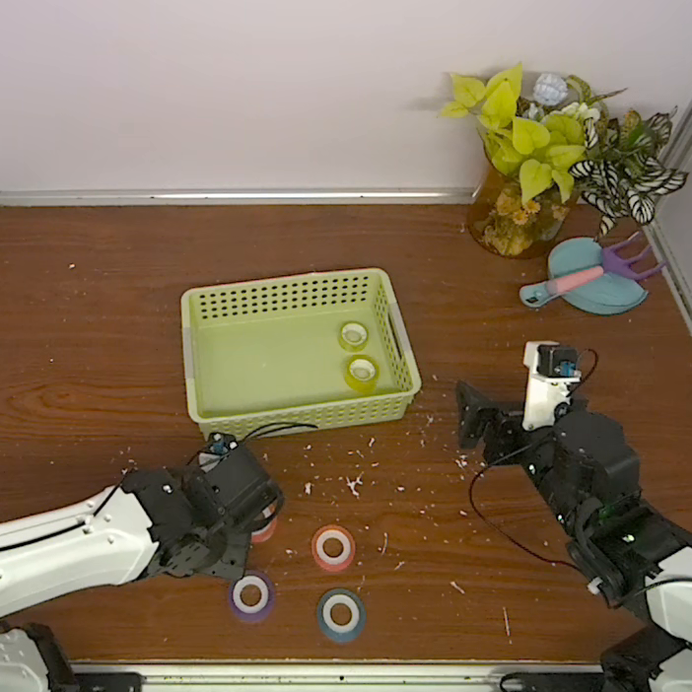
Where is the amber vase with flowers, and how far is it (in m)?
(511, 224), 1.104 m
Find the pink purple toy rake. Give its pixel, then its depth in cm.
(612, 264), 113.3 cm
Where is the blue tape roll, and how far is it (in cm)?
(341, 611), 81.3 cm
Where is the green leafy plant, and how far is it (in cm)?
(609, 166), 91.3 cm
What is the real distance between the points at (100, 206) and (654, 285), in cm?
91.8
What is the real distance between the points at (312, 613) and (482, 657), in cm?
19.0
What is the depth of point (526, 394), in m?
0.745
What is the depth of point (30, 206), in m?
1.251
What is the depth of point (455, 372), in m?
1.025
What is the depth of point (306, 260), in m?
1.149
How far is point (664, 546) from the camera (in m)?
0.611
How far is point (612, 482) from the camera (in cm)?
61.8
